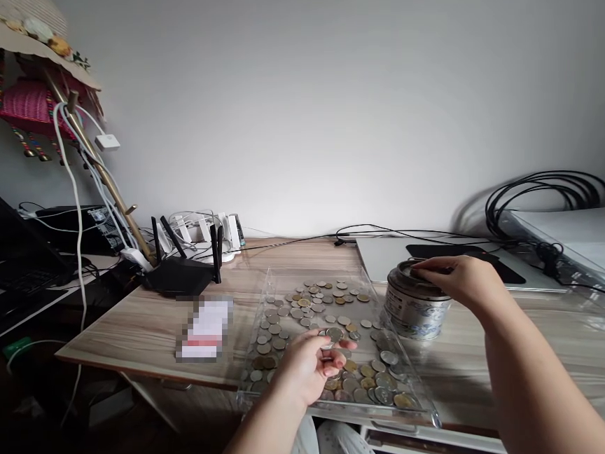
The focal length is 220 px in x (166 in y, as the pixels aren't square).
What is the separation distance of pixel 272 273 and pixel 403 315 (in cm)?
32.4

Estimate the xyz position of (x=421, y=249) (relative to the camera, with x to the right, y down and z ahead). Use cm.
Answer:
(34.4, 8.9, 72.8)

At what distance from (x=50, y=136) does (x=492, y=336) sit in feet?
3.810

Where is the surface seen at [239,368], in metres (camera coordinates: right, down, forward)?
(-0.106, 0.307, 0.355)

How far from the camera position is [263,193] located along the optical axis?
123.6 centimetres

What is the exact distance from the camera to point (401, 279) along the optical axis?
1.285ft

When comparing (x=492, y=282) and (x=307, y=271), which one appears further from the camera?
(x=307, y=271)

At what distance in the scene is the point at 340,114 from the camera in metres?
1.237

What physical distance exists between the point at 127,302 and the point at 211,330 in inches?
10.66

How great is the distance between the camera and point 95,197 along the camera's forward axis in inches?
31.36

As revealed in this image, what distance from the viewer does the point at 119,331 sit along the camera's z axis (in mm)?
420

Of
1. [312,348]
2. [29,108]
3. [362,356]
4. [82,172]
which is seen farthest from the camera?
[82,172]

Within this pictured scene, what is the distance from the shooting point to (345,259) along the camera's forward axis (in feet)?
2.323

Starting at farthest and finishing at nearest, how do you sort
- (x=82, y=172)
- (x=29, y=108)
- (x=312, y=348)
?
(x=82, y=172)
(x=29, y=108)
(x=312, y=348)

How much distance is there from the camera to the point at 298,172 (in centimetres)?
125.1

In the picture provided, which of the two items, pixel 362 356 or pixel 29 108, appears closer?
pixel 362 356

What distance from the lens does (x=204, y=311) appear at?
47.2 centimetres

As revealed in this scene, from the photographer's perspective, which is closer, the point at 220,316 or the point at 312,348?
the point at 312,348

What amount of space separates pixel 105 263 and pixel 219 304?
0.678 m

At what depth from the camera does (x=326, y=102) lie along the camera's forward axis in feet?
3.947

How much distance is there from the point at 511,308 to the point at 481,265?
0.216 feet

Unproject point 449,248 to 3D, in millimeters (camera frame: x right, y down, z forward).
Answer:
(418, 82, 727)

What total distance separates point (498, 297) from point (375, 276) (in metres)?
0.295
